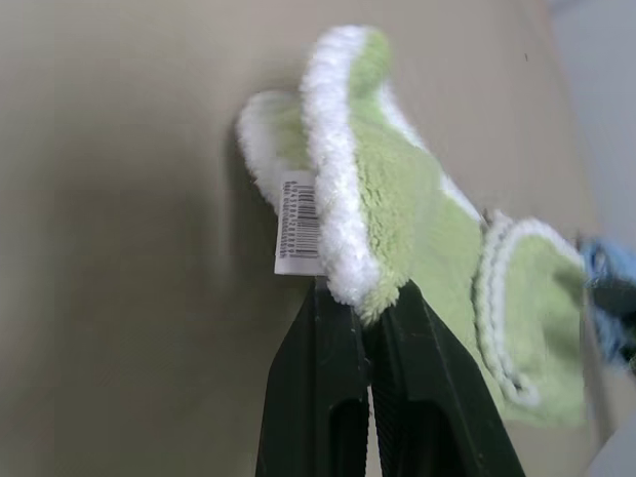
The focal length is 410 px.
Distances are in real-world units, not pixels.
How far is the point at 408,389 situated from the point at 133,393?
6.3 cm

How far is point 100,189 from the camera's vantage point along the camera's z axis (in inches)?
3.68

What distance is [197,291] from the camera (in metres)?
0.105

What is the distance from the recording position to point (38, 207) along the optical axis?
0.084m

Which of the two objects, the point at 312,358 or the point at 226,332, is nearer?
the point at 312,358

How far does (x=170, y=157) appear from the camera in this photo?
108 millimetres

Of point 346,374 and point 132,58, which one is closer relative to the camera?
point 346,374

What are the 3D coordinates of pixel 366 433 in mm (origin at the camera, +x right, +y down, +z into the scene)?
(8, 31, 64)

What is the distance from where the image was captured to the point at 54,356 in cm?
8.0

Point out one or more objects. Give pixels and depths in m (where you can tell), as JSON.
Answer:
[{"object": "little white tag", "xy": [300, 223], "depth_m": 0.093}, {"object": "towel", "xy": [420, 240]}]

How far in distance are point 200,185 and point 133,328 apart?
0.042 metres

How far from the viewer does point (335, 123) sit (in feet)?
0.299

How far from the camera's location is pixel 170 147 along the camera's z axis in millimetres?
109

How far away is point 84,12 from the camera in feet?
0.329

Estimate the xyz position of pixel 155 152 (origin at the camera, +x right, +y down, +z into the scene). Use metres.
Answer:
(-0.043, -0.023, 0.106)

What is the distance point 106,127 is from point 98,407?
6.5 centimetres

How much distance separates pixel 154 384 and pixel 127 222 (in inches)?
1.52
